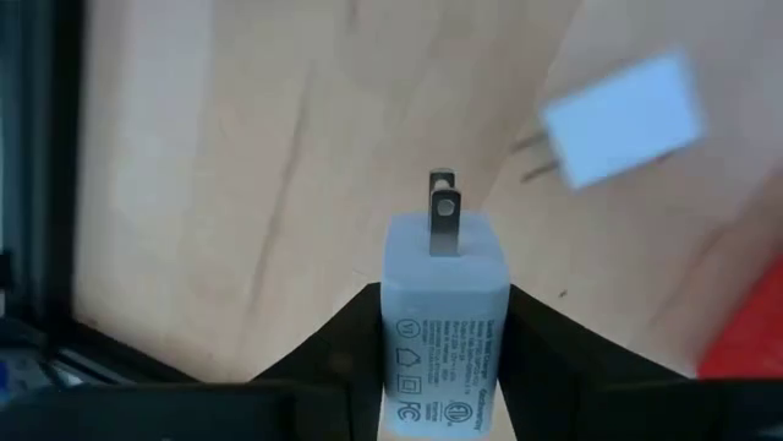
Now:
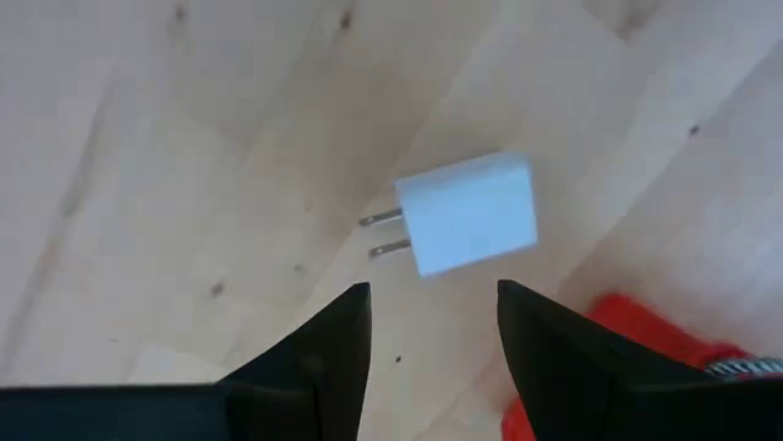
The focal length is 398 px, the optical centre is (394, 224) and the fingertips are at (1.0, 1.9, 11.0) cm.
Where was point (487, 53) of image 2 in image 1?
out of view
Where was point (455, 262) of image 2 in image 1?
[613, 165]
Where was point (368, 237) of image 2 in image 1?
[521, 160]
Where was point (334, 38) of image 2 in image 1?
out of view
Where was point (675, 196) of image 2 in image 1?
out of view
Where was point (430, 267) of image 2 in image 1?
[584, 173]
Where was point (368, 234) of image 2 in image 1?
[521, 157]
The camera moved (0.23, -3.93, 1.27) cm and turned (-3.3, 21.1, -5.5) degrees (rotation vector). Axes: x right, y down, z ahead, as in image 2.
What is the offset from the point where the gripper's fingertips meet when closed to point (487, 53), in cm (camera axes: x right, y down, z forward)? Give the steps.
Match in image 1: out of view, so can't triangulate
Estimated depth ≈ 14.0 cm
Right of the camera = (x - centre x) * depth / focal length = (487 - 394) * 14.0 / 398 = 3.3 cm
Down from the camera = (y - centre y) * depth / focal length = (53 - 224) * 14.0 / 398 = -6.0 cm
Offset = (right, down, depth) - fingertips = (3.3, -6.0, 14.0) - (1.0, 1.9, 11.0) = (2.3, -7.9, 3.0) cm
Would the fingertips close on that exact spot? no
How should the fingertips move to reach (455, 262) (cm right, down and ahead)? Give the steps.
Match in image 1: (613, 165)
Lens distortion: small
With the camera's turn undone = (613, 165) rotated by (3.3, -21.1, 5.5) degrees = (454, 162)
Disparity in y = 162 - 262 = -100 px
Pixels from centre = 162 - 224 = -62 px
Depth = (focal length * move down - pixels from centre * move ahead) / disparity = (398 * (-3.93) - (-62) * 1.27) / (-100) = (-1564.14 - (-78.74)) / (-100) = -1485.4 / (-100) = 14.9 cm
Right of the camera = (x - centre x) * depth / focal length = (455 - 394) * 14.9 / 398 = 2.3 cm
Down from the camera = (y - centre y) * depth / focal length = (262 - 224) * 14.9 / 398 = 1.4 cm
Offset = (right, down, depth) - fingertips = (2.3, 1.4, 14.9) - (1.0, 1.9, 11.0) = (1.3, -0.5, 3.9) cm
Would the fingertips close on that exact spot? no
